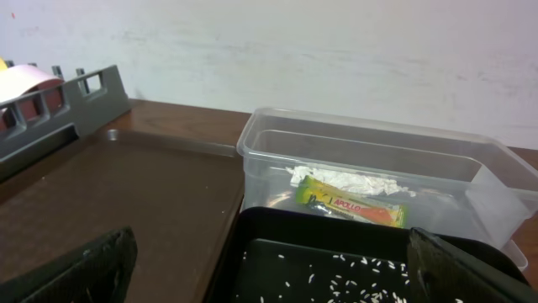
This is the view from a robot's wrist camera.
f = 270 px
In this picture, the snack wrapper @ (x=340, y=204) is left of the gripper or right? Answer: Right, no doubt.
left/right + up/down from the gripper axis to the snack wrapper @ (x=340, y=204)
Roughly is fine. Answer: Go 8 cm to the right and 12 cm down.
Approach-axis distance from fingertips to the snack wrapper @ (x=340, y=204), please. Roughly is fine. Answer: 19 cm ahead.
